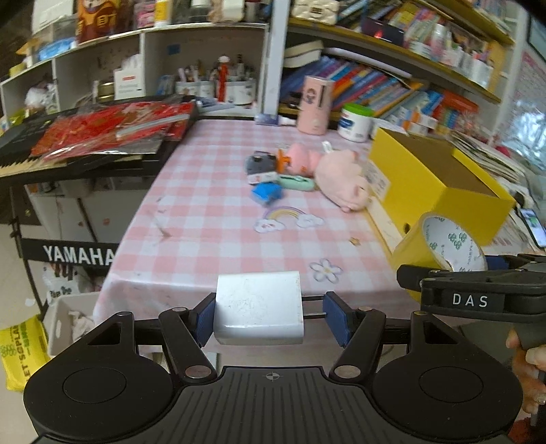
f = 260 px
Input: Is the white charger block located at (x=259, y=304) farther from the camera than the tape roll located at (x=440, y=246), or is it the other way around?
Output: the tape roll
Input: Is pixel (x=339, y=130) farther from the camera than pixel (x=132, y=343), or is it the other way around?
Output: pixel (x=339, y=130)
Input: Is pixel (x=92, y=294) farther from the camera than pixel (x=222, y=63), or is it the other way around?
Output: pixel (x=92, y=294)
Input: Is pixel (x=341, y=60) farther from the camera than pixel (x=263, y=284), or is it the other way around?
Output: pixel (x=341, y=60)
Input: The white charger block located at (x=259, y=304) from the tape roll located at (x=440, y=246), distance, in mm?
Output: approximately 196 millimeters
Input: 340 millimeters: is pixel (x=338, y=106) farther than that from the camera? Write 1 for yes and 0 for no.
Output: 1
